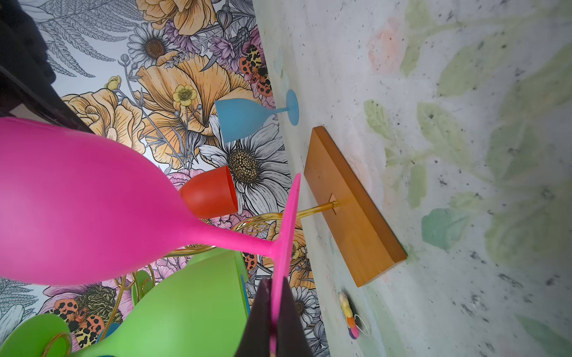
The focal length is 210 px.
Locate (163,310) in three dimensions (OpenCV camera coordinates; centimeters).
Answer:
(-9.5, 9.4, 15.9)

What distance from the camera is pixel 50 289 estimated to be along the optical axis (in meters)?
0.515

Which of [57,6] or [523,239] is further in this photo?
[57,6]

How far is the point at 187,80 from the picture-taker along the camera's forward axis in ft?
1.915

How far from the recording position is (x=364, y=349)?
1.326ft

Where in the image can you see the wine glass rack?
[354, 211]

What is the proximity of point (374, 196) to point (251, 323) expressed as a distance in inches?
9.33

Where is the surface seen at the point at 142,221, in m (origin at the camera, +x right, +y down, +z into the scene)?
(-0.067, 0.019, 0.095)

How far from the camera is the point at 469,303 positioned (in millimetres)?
187

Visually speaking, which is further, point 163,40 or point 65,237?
point 163,40

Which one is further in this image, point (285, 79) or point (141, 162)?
point (285, 79)

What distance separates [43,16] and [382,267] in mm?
920

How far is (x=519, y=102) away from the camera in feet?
0.418

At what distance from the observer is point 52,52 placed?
50.1 cm

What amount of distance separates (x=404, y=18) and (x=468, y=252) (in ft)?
0.607

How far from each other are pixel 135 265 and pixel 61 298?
2.318 feet

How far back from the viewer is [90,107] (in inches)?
20.70

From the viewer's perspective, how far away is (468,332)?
7.70 inches
